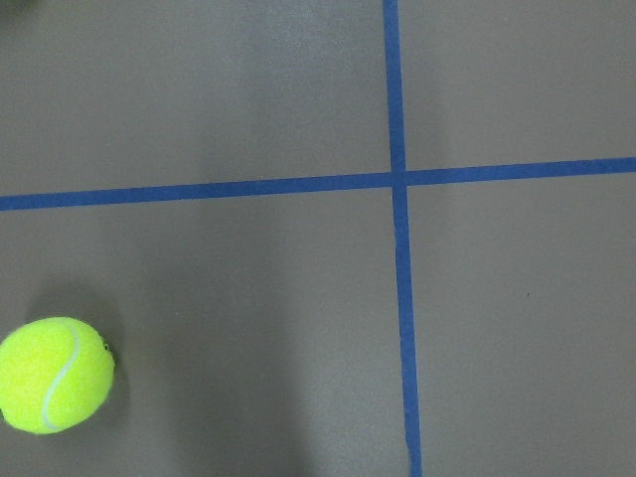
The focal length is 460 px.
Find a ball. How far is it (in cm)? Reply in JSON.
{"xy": [56, 362], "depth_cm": 26.2}
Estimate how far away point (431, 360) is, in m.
0.318
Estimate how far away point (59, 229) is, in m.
0.319
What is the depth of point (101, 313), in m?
0.320
